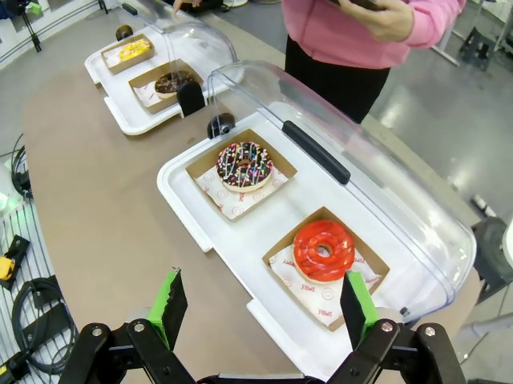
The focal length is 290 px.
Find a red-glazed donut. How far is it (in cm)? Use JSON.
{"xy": [326, 234], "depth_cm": 40.7}
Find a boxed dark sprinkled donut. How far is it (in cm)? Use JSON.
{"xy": [234, 199], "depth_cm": 47.9}
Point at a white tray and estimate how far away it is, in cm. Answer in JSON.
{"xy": [132, 118], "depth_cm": 58.8}
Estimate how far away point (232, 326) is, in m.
0.387
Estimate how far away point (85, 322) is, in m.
0.381
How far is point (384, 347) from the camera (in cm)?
7.8
